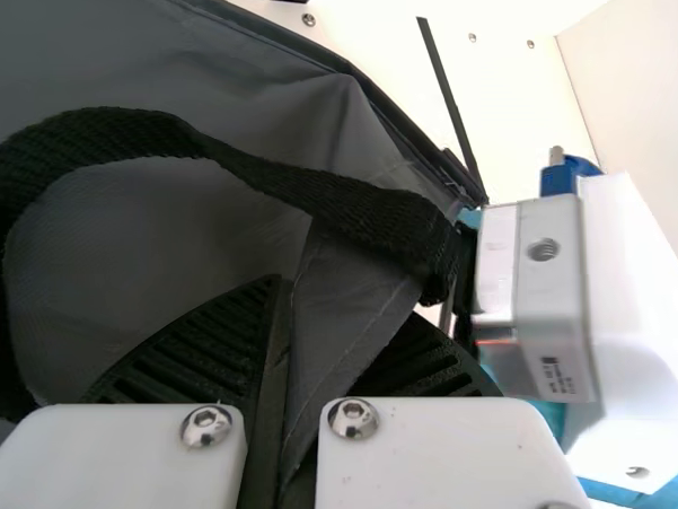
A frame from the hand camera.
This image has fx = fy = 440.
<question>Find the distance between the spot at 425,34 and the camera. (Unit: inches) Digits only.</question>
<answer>20.5</answer>
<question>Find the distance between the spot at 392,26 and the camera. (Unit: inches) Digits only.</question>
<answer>19.4</answer>
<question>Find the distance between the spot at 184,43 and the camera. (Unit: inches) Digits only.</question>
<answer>13.1</answer>
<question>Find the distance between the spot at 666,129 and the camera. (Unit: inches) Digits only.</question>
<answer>23.7</answer>
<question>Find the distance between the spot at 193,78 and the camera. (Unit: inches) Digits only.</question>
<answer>13.0</answer>
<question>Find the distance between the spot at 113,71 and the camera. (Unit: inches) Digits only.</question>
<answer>12.0</answer>
